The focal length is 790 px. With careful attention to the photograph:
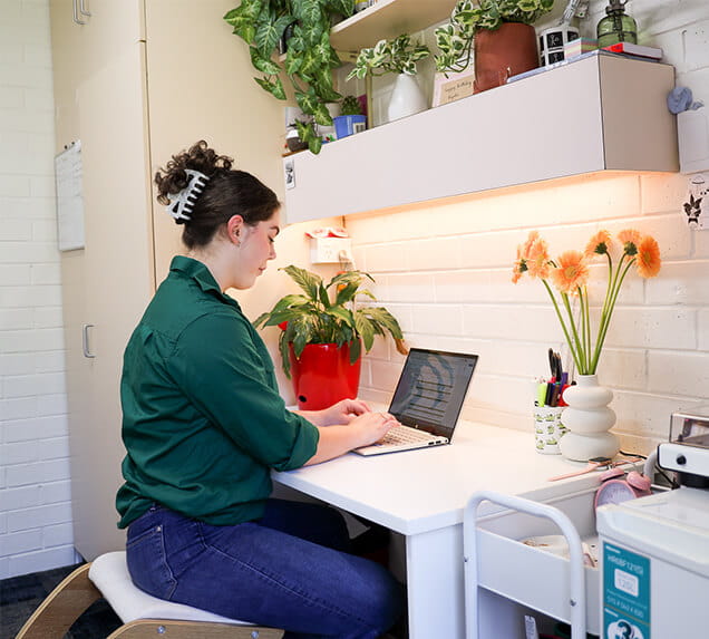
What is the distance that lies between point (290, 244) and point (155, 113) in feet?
1.94

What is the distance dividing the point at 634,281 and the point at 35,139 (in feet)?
8.41

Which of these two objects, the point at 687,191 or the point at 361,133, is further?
the point at 361,133

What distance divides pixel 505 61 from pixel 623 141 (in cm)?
37

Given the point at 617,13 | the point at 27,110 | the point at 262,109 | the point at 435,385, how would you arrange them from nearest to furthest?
the point at 617,13
the point at 435,385
the point at 262,109
the point at 27,110

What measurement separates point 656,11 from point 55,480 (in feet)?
9.40

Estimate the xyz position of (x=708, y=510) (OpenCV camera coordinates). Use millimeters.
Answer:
(501, 270, 1120)

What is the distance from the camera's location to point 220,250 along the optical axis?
1884 mm

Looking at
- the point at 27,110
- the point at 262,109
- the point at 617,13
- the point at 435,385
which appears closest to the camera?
the point at 617,13

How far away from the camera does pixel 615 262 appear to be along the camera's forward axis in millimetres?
1822

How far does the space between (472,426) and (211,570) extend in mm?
875

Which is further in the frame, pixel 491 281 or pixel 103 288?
pixel 103 288

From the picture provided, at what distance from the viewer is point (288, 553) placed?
5.30 feet

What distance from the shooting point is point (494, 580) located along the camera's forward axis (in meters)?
1.39

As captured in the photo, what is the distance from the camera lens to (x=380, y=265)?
8.63ft

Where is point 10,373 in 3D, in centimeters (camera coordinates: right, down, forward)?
(-142, 22, 327)

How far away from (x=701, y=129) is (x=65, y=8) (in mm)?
2520

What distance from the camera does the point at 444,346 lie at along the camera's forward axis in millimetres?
2371

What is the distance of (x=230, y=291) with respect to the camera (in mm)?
2518

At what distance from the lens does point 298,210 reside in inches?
97.3

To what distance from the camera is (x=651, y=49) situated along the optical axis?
1.62 m

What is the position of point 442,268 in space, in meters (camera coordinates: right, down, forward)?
(0.26, -0.15, 2.37)

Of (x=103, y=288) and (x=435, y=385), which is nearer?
(x=435, y=385)
